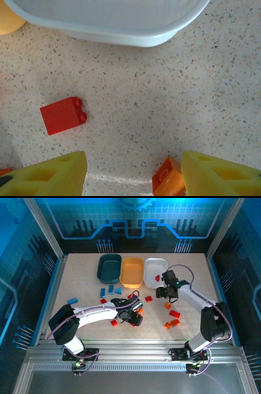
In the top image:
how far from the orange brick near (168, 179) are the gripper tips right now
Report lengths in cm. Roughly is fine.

7 centimetres

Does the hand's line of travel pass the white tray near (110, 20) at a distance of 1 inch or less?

no

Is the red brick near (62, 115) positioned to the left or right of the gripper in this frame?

left

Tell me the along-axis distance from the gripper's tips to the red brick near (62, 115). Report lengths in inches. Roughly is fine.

3 inches

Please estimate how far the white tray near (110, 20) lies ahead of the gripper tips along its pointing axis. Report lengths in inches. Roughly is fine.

5 inches

